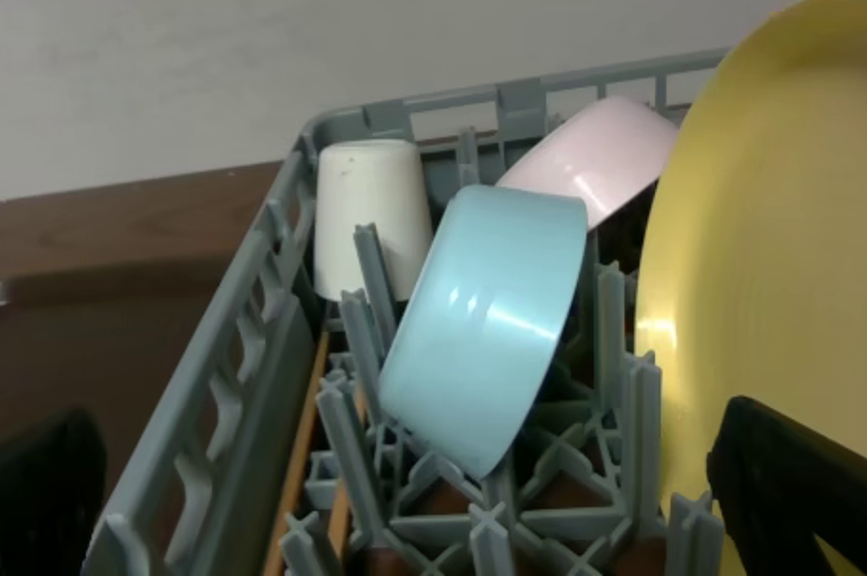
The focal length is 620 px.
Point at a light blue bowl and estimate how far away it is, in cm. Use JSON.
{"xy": [468, 359], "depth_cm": 20.5}
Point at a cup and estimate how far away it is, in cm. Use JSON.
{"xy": [596, 163], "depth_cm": 28.7}
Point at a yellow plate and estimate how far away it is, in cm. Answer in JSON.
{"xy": [825, 306], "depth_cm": 19.1}
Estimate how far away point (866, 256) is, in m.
0.18
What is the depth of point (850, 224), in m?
0.18
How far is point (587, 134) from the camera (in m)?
0.30
